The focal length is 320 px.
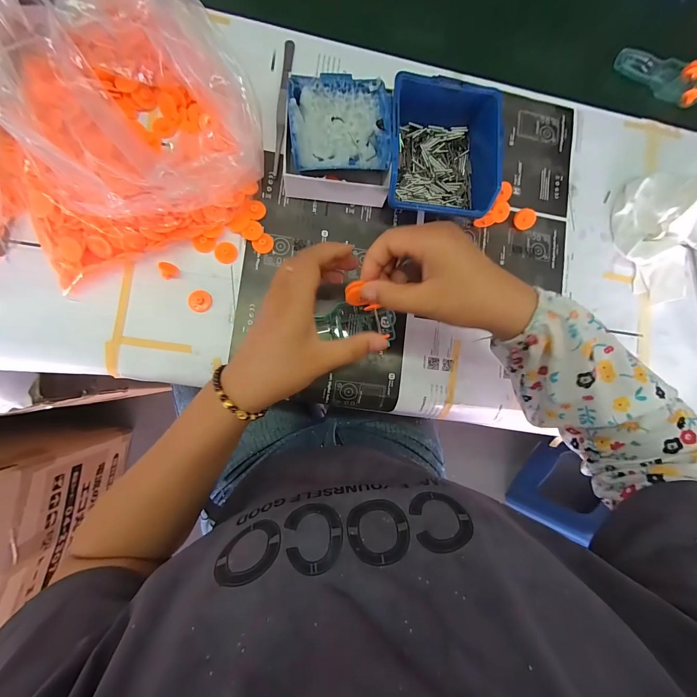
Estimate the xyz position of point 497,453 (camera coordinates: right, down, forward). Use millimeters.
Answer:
(515, 365, 1098)

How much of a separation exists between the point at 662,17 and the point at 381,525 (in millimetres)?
1108

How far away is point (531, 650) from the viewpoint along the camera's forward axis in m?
0.140

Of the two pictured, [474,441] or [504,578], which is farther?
[474,441]

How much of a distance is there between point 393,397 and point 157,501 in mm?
234

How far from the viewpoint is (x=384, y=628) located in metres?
0.152

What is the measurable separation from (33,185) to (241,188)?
0.175 m

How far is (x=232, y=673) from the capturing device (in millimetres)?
135

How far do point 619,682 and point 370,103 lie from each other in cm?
44.7

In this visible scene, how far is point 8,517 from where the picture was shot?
0.564 m

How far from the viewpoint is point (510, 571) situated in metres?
0.172

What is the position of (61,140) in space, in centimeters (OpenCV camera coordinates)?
(-25.7, -18.7, 28.4)

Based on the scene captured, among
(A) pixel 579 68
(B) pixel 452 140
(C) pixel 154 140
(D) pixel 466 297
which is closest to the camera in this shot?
(D) pixel 466 297

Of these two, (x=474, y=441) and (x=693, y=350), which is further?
(x=474, y=441)

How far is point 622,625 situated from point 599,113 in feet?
1.768

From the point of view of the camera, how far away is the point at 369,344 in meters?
0.249

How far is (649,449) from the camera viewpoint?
24.5cm

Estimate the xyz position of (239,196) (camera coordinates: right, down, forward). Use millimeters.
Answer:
(-110, -153, 319)

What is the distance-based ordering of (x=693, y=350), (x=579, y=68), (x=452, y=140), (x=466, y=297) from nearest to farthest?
1. (x=466, y=297)
2. (x=452, y=140)
3. (x=693, y=350)
4. (x=579, y=68)

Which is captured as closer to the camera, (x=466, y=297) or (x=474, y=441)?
(x=466, y=297)

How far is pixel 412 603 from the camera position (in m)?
0.161

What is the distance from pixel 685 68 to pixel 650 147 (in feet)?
0.483

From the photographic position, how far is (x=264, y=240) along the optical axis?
334 mm
